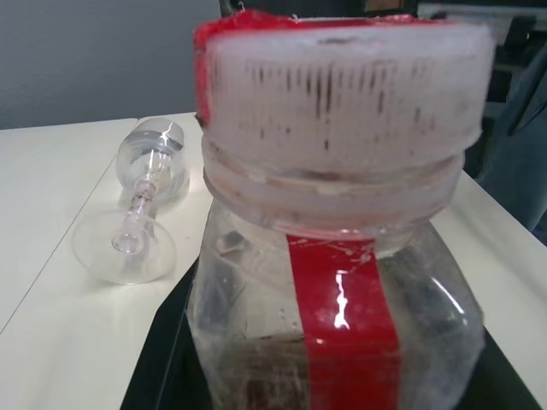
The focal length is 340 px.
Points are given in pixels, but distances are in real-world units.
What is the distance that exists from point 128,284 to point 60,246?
89mm

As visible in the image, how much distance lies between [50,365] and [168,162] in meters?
0.21

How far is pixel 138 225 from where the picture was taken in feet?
0.89

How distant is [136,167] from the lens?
1.124ft

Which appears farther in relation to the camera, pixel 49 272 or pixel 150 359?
pixel 49 272

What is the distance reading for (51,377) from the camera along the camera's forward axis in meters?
0.19

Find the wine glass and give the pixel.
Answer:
(141, 210)

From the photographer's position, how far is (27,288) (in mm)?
252

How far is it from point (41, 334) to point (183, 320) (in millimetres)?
214

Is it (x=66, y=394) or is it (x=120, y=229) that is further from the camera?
(x=120, y=229)

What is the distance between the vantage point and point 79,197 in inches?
13.51

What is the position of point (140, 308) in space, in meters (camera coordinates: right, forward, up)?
(-0.091, 0.229, -0.071)

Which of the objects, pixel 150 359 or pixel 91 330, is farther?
pixel 91 330

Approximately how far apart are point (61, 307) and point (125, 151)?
17.5cm

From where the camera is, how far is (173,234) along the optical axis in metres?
0.28

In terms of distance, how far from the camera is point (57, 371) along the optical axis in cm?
19.7

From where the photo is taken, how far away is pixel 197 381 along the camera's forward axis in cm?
6.3

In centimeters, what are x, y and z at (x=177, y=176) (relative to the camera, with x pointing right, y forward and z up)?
(-10.0, 34.9, 3.0)
